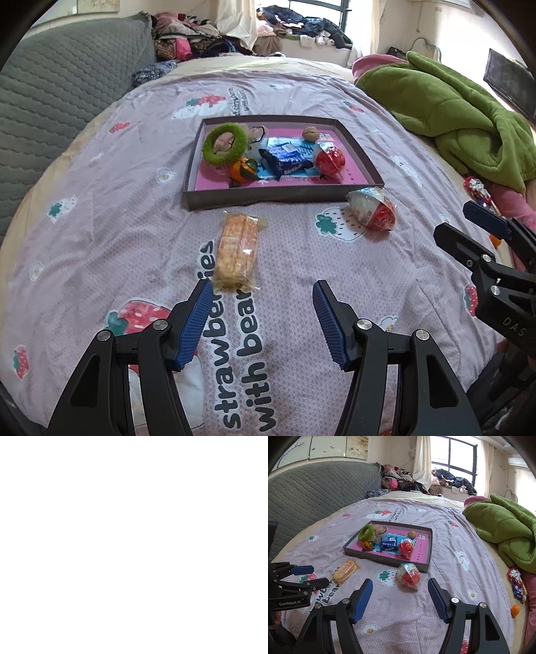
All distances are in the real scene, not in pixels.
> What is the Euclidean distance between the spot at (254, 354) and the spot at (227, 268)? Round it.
9 cm.
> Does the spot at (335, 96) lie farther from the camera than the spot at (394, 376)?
Yes.
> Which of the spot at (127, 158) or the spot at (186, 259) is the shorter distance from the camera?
The spot at (186, 259).
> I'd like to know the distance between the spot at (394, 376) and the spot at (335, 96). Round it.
74 cm.
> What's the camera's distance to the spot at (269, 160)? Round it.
32 cm.
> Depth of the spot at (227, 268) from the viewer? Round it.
20 cm.
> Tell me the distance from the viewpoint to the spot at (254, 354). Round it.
16 cm.
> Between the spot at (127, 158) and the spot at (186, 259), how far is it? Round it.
28 cm.
